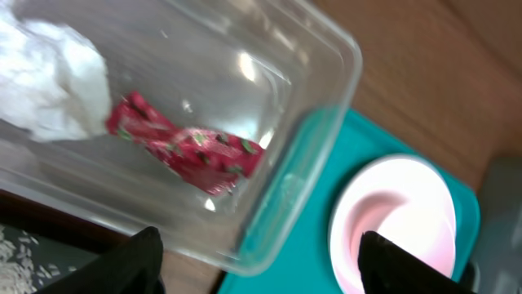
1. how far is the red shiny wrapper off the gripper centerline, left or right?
left 6.2 centimetres
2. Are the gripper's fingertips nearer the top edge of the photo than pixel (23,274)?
yes
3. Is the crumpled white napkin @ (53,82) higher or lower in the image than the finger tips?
higher
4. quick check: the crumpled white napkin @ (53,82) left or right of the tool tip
left
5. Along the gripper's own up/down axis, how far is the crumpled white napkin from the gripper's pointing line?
up 3.0 centimetres
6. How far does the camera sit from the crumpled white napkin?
around 19.5 centimetres
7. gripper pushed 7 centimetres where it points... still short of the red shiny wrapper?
yes
